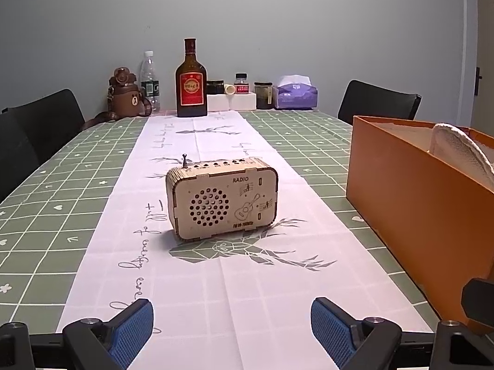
1. Hey, how wide's the wooden radio?
about 0.079 m
2. Camera-wise, the purple tissue box or the white table runner, which is closer?
the white table runner
3. How far is the brown bottle from me, looking through this camera?
about 1.017 m
4. How far does the wooden radio extend at its longest?
about 0.120 m
5. depth from camera for the wooden radio
about 0.362 m
